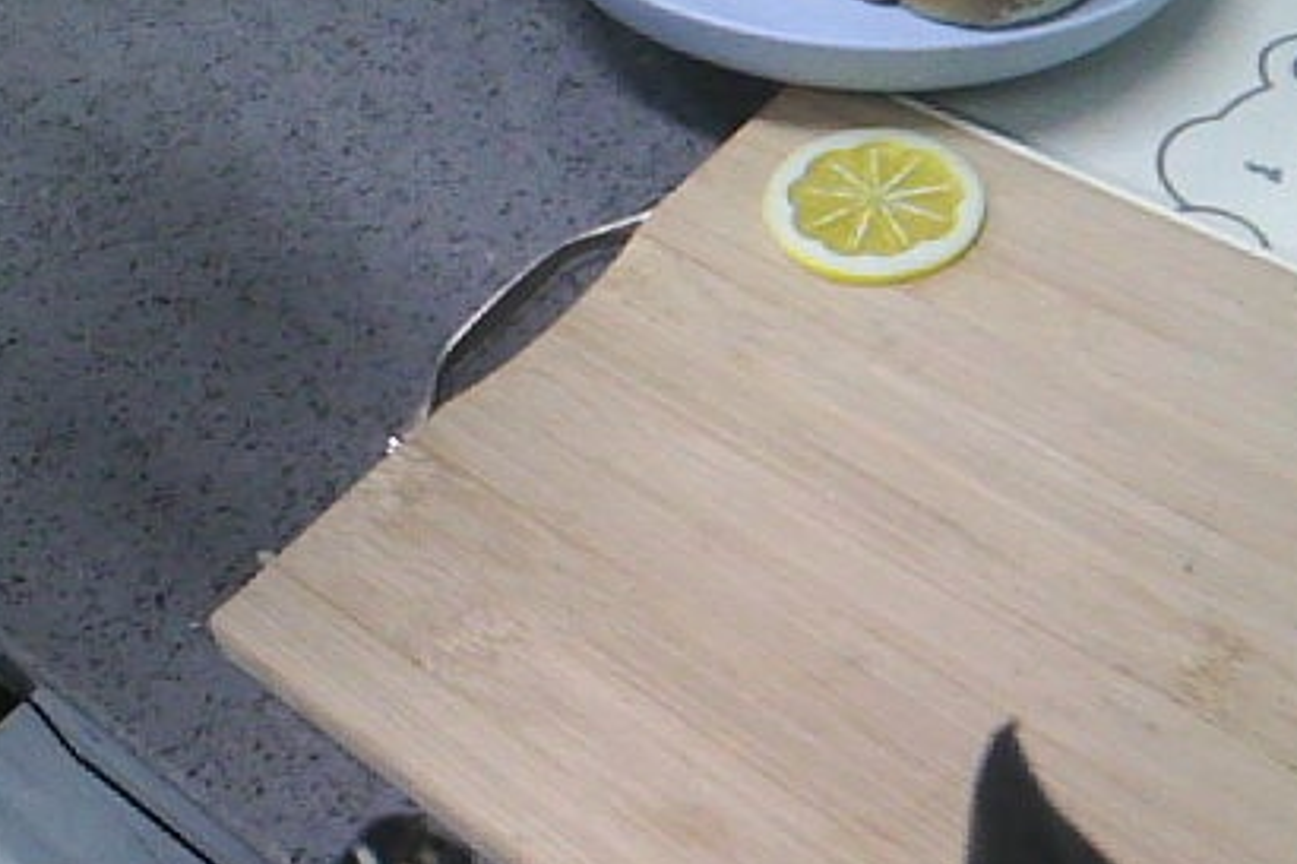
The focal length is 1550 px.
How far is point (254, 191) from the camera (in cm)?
46.4
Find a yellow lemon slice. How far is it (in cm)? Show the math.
Position in the image: (865, 204)
Opposite edges: (763, 207), (985, 207)
Size in the image = 985 − 763 = 222 px
Physical size ≈ 5.9 cm
Depth = focal length × physical size / size in the image = 1550 × 5.9 / 222 = 41.2 cm
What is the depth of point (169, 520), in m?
0.39
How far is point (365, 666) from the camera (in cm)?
34.4
